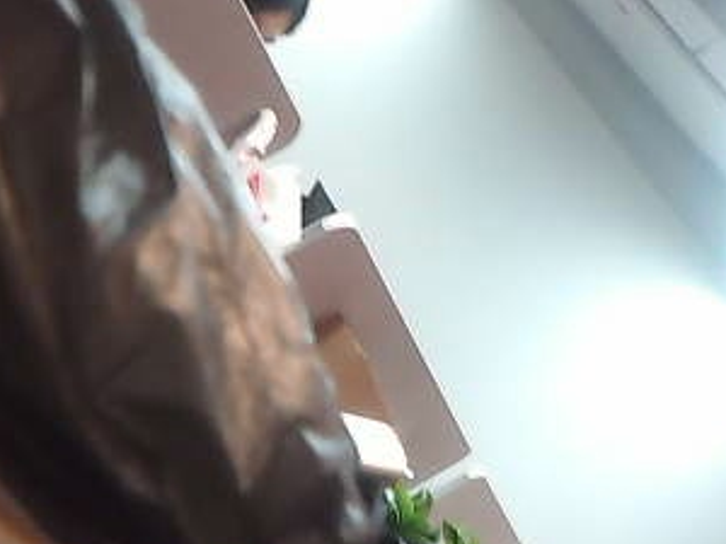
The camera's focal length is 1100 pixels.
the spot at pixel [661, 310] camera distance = 5.1 metres
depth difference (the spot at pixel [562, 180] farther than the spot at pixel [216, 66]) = 4.5 metres
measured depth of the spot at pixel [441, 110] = 5.6 metres
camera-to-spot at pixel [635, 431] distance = 4.8 metres
